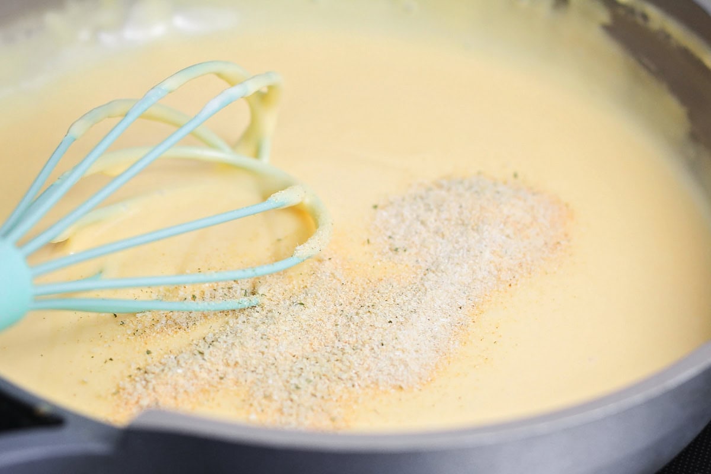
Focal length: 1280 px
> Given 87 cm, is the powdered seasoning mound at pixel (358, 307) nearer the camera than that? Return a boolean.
true
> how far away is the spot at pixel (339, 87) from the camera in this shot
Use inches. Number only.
19.0
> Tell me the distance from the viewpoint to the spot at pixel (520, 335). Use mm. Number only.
382
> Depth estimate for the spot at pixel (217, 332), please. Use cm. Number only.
37.5
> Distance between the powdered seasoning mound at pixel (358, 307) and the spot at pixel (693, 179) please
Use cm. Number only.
14.0
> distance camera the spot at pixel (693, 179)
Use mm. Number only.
446
